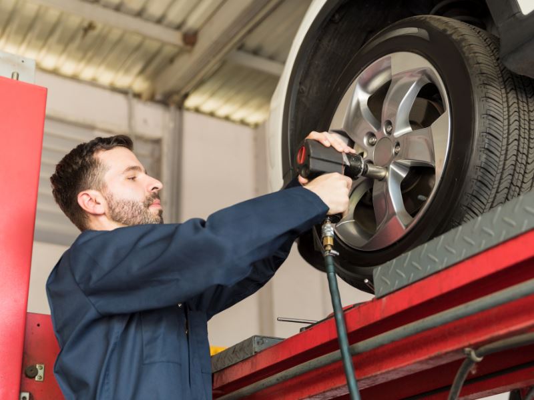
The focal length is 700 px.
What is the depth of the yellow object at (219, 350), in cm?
234.5
